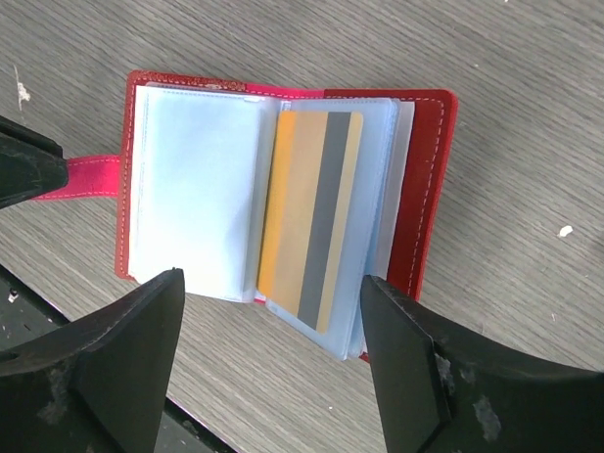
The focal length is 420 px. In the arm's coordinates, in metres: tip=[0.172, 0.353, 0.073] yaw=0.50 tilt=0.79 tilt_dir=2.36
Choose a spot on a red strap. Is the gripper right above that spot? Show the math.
Red strap: at (93, 170)
Going straight down, the gripper lands at: (290, 267)
Offset right in the picture ~ -0.096 m
Offset up in the picture ~ 0.041 m
Picture right, in the arm's axes = (cos(yaw), sin(yaw)) = (cos(0.50), sin(0.50)) = (0.878, 0.479)
Picture up, in the arm's axes = (-sin(yaw), cos(yaw)) = (-0.479, 0.878)
Move = offset right * picture right + offset up * picture up = -0.096 * (0.878, 0.479) + 0.041 * (-0.479, 0.878) = (-0.104, -0.010) m
New position = tip + move = (0.172, 0.353) + (-0.104, -0.010) = (0.068, 0.343) m
Length of the move = sqrt((-0.104)**2 + (-0.010)**2) = 0.104 m
Lined up (within 0.02 m)? 0.104 >= 0.02, so no
